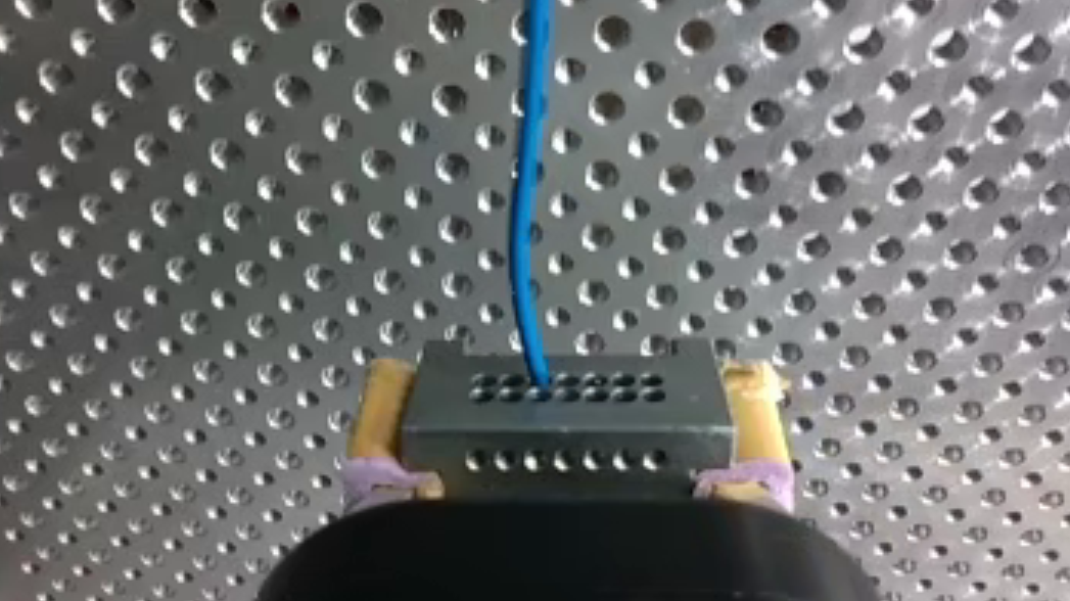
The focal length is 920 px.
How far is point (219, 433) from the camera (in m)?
0.31
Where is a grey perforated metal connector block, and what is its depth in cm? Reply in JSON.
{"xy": [611, 433], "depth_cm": 10.8}
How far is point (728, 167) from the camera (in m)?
0.24
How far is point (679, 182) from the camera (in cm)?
24.8
